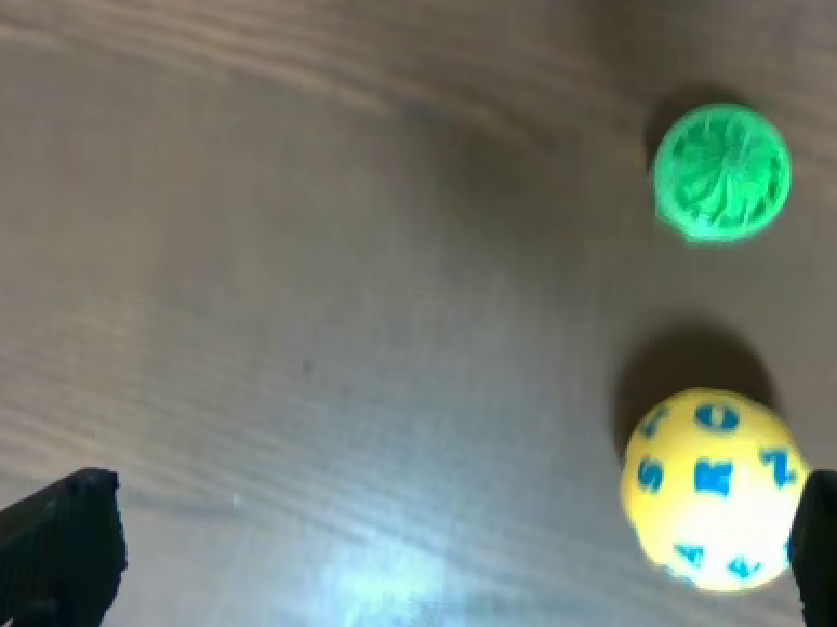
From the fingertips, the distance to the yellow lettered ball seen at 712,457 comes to 160 millimetres.
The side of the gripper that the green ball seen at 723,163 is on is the right.
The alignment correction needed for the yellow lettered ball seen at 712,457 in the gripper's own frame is 87 millimetres to the right and 84 millimetres down.
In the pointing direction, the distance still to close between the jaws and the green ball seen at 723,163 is 187 millimetres.
